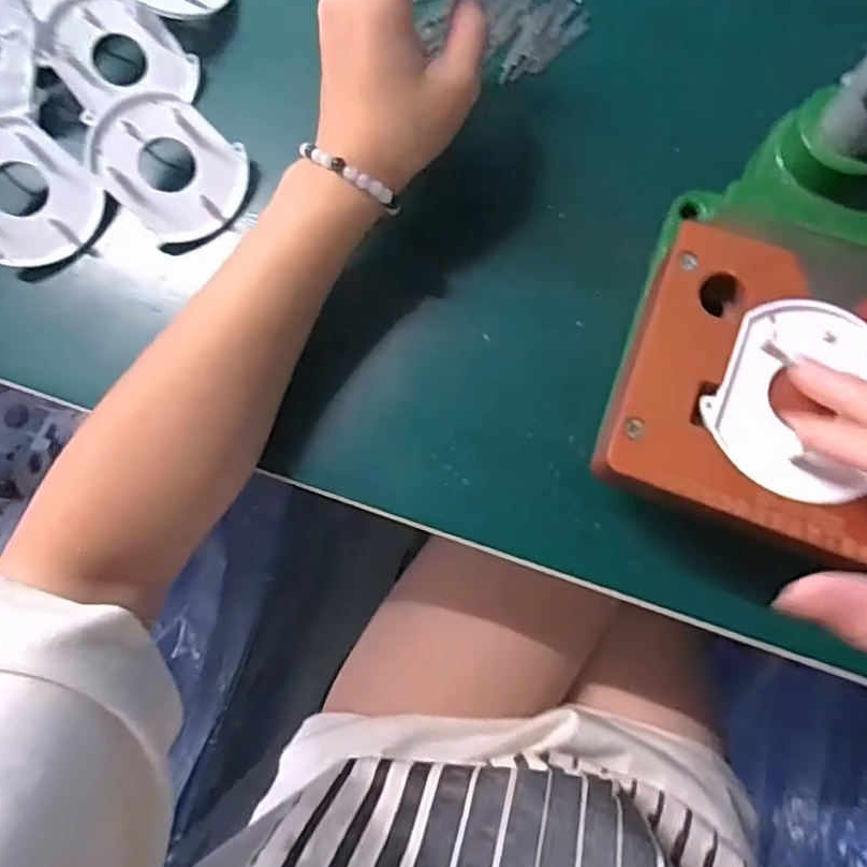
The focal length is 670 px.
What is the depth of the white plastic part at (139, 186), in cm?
32.7
